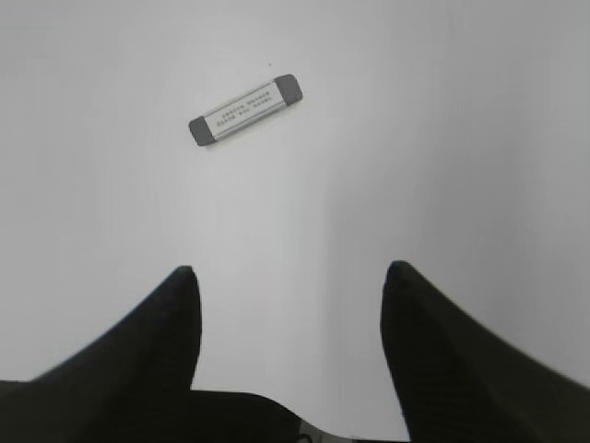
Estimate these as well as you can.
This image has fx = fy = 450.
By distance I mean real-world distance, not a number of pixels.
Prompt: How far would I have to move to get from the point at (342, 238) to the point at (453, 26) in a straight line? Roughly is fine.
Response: About 128 mm.

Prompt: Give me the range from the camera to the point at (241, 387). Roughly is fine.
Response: About 264 mm.

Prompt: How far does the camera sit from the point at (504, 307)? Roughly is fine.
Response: About 251 mm.

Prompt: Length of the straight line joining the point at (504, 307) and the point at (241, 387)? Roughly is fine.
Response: About 155 mm.

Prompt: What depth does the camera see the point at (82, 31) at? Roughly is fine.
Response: About 255 mm.

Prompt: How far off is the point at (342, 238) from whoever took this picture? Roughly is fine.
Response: About 254 mm.

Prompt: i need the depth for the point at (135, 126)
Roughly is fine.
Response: About 257 mm.

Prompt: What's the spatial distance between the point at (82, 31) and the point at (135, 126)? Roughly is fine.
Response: About 60 mm.

